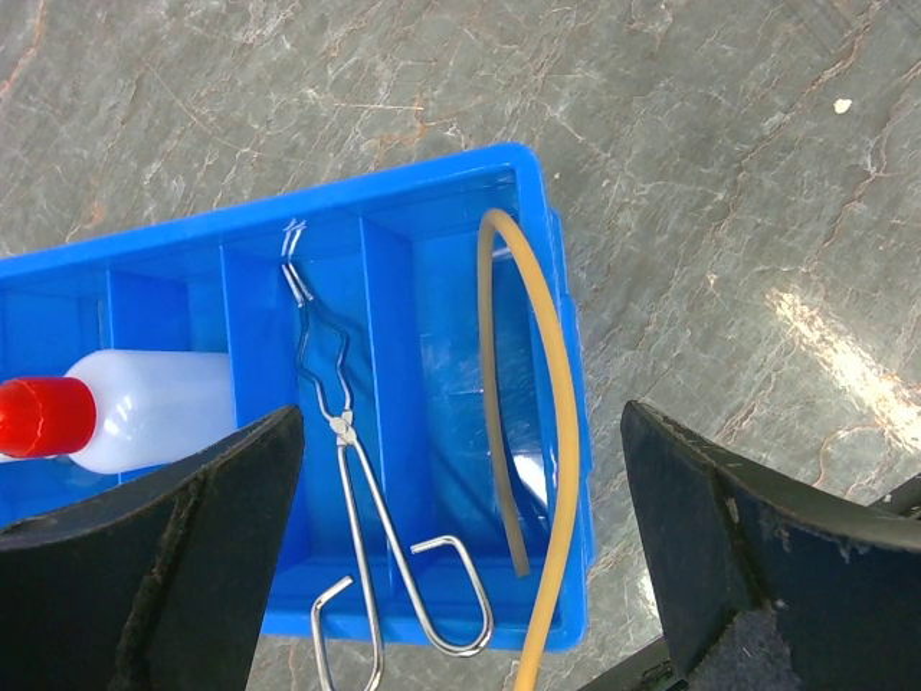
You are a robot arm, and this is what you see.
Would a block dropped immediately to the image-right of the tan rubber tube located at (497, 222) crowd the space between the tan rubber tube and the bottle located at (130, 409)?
no
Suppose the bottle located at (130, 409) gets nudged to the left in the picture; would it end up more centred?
no
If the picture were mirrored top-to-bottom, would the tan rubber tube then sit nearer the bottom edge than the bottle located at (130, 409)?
yes
